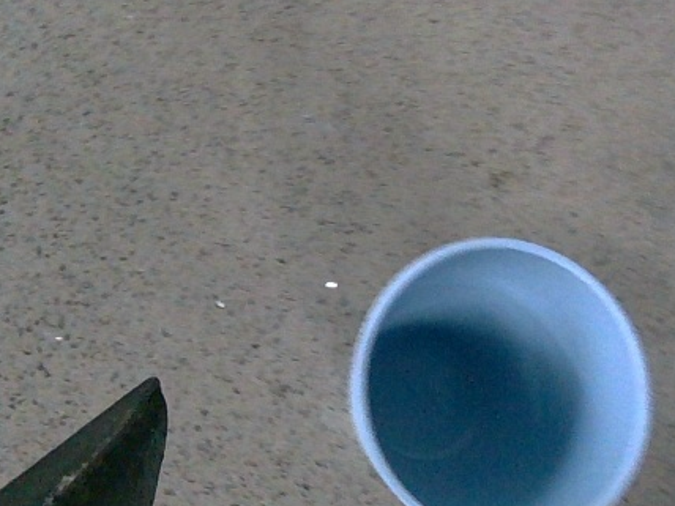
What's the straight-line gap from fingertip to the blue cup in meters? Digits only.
0.123
